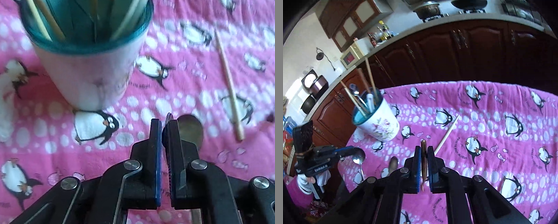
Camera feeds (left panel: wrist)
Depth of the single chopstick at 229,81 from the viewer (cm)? Around 27.4cm
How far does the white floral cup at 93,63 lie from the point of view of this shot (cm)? Around 14.2cm
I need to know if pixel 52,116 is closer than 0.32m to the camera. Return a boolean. True
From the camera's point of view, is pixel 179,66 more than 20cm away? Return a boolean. True
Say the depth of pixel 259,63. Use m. Around 0.303m
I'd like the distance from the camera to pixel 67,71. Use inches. Around 5.9in
